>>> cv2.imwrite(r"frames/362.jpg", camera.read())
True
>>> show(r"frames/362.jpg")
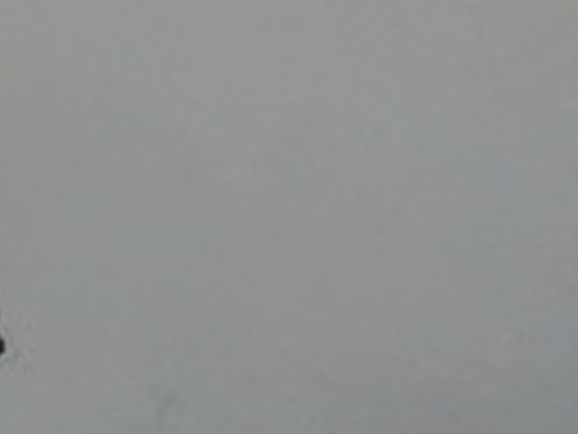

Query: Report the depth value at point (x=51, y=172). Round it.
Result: about 24 centimeters
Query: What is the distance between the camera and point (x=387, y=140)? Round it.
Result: about 23 centimeters
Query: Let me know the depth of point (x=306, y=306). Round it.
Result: about 20 centimeters
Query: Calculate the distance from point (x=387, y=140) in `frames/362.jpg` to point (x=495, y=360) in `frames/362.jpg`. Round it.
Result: about 7 centimeters
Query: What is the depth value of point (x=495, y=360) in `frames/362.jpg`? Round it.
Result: about 18 centimeters
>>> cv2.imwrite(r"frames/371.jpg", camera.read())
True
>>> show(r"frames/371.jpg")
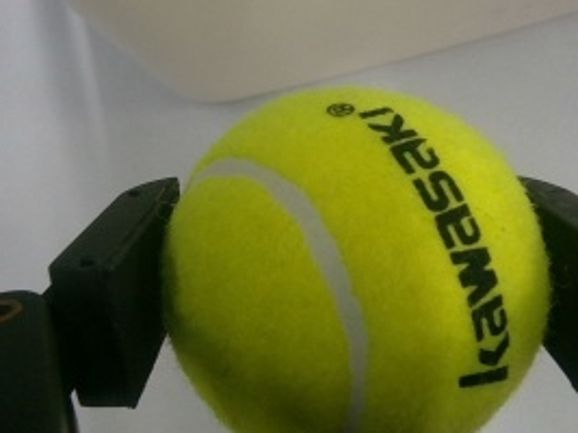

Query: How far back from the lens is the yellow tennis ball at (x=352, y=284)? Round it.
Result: about 6 centimeters
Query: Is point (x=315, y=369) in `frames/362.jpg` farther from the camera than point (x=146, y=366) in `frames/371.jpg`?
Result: yes
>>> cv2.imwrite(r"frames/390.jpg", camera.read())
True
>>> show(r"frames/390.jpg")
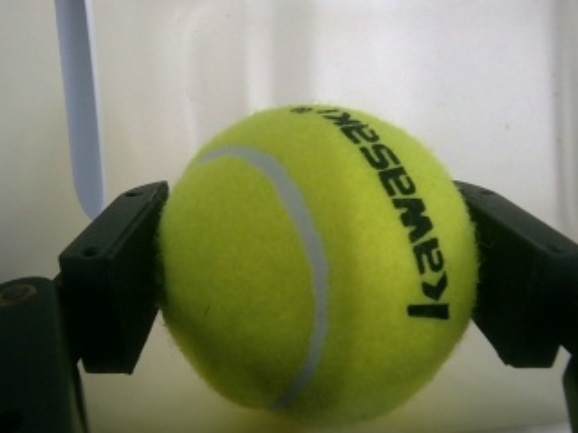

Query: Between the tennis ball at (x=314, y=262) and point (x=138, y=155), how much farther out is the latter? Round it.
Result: about 15 centimeters
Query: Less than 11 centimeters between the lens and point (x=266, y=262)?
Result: yes
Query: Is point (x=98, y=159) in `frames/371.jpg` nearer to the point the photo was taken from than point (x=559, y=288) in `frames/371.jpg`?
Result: no
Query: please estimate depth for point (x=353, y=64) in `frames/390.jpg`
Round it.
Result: about 22 centimeters
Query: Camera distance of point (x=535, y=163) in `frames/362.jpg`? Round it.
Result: about 22 centimeters
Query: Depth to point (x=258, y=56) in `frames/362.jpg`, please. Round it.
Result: about 27 centimeters
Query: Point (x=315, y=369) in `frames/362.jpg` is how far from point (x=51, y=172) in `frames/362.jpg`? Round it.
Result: about 9 centimeters
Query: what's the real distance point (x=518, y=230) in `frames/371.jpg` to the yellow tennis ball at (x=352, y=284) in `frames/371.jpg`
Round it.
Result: about 3 centimeters
